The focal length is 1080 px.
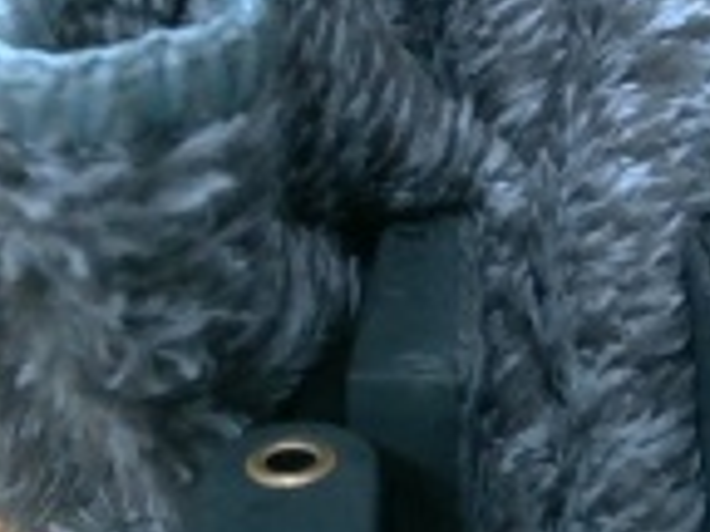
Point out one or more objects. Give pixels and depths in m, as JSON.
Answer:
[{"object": "grey fluffy cloth", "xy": [599, 2], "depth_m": 0.110}]

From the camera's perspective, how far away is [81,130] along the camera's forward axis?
2.84 inches

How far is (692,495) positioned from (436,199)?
0.117ft

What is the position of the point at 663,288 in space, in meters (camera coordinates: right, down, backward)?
(0.031, 0.002, -0.105)

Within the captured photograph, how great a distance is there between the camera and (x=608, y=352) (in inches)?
4.06

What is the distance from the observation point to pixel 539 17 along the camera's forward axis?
0.106 metres

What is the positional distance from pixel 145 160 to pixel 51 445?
0.098 feet

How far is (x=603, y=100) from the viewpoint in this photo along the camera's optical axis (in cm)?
11.0

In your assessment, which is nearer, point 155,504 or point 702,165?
point 155,504

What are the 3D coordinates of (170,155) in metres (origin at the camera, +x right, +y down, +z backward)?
(-0.012, -0.008, -0.074)

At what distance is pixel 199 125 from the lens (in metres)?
0.074

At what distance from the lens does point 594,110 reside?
0.110 m

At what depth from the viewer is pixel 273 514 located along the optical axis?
6.7 cm

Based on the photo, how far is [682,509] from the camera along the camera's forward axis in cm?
9.3

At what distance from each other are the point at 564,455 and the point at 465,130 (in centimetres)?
3.3
